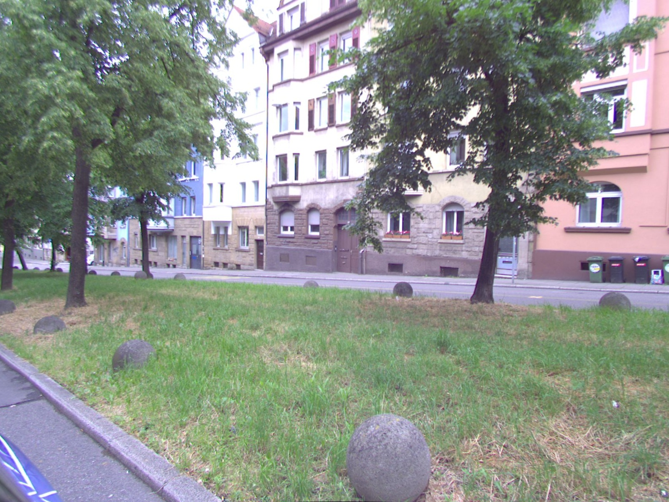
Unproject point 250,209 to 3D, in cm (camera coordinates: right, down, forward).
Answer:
(-606, -291, 3034)

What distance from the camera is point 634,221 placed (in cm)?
1445

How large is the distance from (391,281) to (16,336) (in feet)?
45.9

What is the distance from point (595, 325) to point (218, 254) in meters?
30.6

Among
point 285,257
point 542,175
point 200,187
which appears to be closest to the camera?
point 542,175

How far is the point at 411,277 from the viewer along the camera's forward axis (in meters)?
20.6

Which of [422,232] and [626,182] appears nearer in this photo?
[626,182]

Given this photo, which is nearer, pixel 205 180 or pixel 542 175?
pixel 542 175

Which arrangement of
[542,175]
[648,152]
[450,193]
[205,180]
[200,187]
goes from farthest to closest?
[200,187], [205,180], [450,193], [648,152], [542,175]

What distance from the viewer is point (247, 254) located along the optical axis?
30.7m

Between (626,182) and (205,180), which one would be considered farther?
(205,180)

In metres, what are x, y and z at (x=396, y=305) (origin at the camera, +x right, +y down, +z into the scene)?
(1.18, 1.00, 7.95)

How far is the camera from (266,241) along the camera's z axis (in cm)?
2916

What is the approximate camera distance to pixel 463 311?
7.04 metres

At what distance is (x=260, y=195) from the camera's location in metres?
29.5

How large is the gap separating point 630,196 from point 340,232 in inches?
571

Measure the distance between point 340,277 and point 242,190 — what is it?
1357cm

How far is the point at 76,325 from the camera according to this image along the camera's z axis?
8091mm

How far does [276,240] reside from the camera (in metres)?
28.4

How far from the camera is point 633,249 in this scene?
14.5 meters

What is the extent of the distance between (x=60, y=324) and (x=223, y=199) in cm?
2510

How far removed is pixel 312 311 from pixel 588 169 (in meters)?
5.06

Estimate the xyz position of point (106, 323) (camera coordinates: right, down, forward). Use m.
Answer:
(-4.21, 1.30, 7.81)
